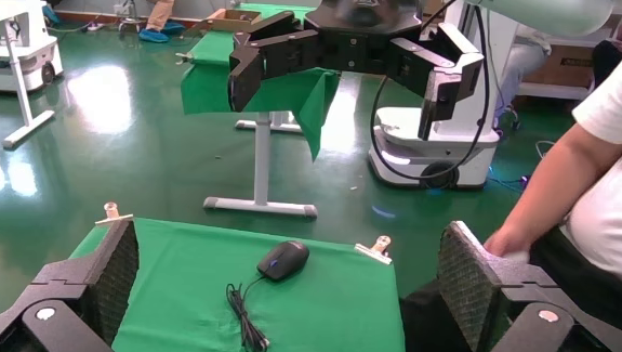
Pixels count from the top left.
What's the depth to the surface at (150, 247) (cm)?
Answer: around 85.9 cm
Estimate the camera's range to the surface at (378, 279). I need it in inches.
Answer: around 33.8 in
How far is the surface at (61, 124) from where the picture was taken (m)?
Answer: around 3.490 m
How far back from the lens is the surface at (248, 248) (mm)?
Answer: around 887 mm
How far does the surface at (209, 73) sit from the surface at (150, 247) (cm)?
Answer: around 118.8 cm
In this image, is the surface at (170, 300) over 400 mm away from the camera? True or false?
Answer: true
